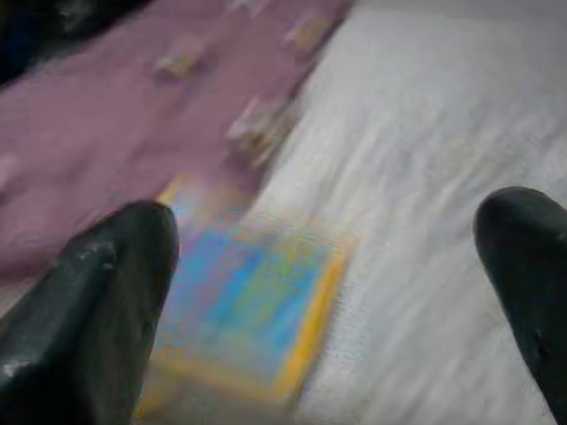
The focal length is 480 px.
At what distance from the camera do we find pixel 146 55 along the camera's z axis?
812 millimetres

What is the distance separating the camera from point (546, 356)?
78 millimetres

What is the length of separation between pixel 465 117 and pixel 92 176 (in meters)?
0.538

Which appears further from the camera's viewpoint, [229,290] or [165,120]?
[165,120]

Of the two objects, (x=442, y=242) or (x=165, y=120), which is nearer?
(x=442, y=242)

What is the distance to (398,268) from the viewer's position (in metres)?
0.449

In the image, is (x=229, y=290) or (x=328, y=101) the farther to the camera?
(x=328, y=101)

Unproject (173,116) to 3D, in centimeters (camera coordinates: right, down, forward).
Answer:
(-14.1, -12.3, 61.7)

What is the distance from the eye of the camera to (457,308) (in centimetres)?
41.2

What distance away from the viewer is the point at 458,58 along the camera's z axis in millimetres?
940

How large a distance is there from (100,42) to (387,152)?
566 mm

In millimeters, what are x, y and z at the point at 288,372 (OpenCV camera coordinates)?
(3, 116, 354)

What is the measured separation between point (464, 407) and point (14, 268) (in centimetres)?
37.0

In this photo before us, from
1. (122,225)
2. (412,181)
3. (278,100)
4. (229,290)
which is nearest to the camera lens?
(122,225)

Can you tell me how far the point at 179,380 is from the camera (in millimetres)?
353

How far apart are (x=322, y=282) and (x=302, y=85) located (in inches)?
18.06

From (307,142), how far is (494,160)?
24.6cm

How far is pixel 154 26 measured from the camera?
0.919 metres

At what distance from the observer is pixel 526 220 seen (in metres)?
0.083

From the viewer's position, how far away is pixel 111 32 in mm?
883

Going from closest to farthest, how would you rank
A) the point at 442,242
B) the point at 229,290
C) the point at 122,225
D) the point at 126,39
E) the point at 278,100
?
the point at 122,225
the point at 229,290
the point at 442,242
the point at 278,100
the point at 126,39

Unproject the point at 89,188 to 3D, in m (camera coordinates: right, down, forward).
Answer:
(-0.177, -0.022, 0.442)

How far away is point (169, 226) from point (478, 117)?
71.2cm
